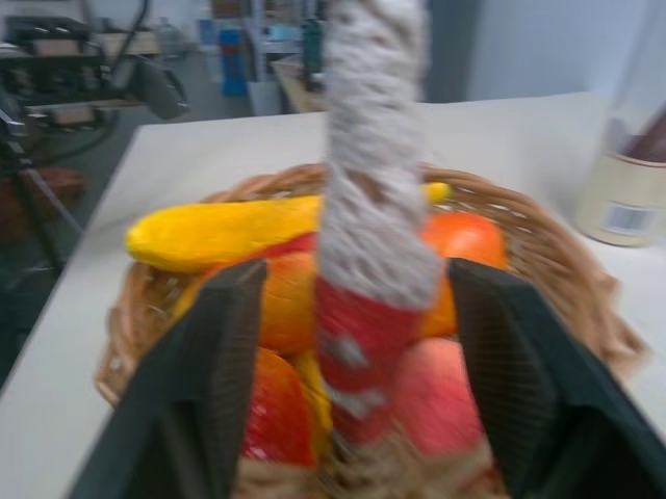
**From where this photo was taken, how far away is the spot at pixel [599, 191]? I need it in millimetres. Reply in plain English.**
Approximately 339 mm.

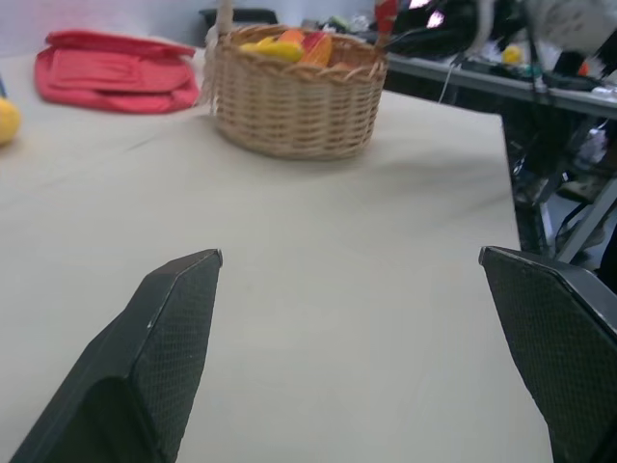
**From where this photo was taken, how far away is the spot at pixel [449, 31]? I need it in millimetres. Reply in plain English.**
Approximately 376 mm.

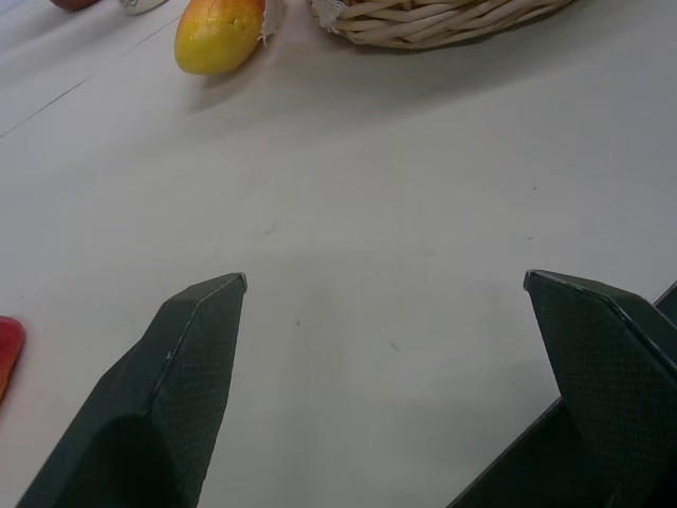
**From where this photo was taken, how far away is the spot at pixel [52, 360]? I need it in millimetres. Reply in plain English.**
Approximately 186 mm.

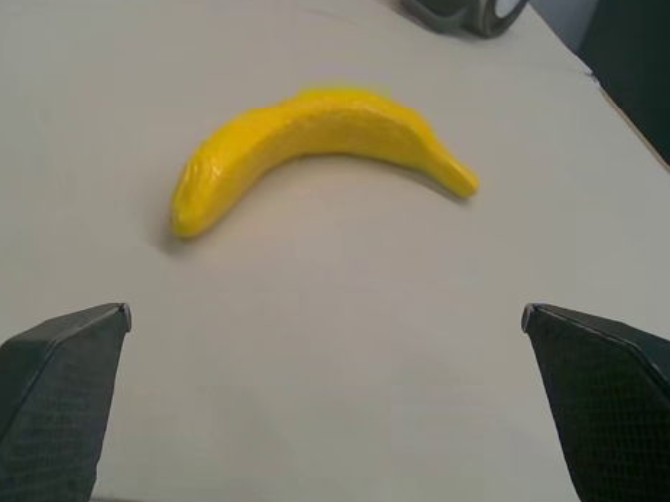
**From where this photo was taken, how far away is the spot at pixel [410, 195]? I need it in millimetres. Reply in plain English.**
Approximately 267 mm.

